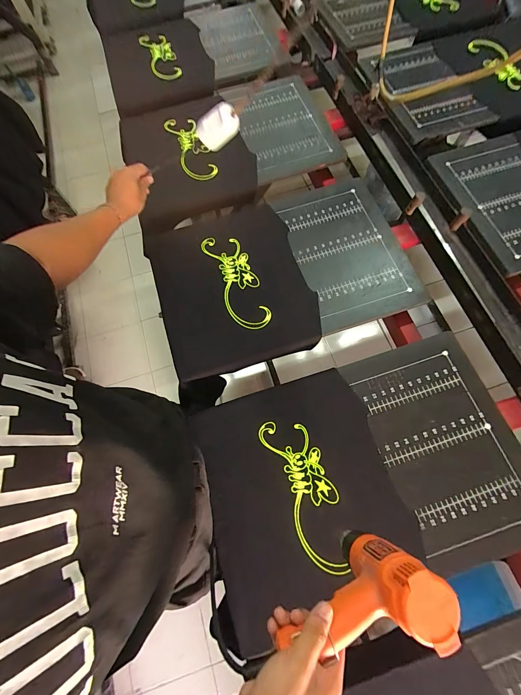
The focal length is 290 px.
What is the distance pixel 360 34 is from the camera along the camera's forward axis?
1.083 meters

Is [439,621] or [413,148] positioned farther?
[413,148]

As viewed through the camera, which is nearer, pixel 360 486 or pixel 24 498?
pixel 24 498

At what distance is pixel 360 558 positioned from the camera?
0.386 metres

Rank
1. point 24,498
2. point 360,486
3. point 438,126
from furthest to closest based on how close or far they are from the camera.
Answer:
point 438,126
point 360,486
point 24,498

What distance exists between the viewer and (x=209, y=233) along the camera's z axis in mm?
792

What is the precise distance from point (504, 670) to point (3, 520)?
0.729 m

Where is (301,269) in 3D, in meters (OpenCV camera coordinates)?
(0.103, -0.194, 0.729)

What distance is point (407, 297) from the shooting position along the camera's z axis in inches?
26.77

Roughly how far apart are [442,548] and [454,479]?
0.121 meters

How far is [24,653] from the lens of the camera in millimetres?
183

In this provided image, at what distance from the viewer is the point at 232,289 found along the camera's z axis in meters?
0.711

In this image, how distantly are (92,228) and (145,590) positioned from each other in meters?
0.509

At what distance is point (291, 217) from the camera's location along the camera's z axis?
78.5 centimetres

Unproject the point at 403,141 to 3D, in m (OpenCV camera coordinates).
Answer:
(0.429, -0.620, 0.880)

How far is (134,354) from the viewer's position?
1.773m

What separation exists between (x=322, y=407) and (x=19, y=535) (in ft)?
1.609

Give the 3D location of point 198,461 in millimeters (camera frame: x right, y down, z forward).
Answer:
(-101, 186, 477)

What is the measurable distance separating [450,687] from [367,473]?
318 millimetres

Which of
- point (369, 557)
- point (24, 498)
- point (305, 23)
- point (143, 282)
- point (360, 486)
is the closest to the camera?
point (24, 498)

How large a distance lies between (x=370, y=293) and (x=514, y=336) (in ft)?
1.046

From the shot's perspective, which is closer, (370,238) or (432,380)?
(432,380)

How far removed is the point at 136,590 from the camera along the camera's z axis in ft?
0.939
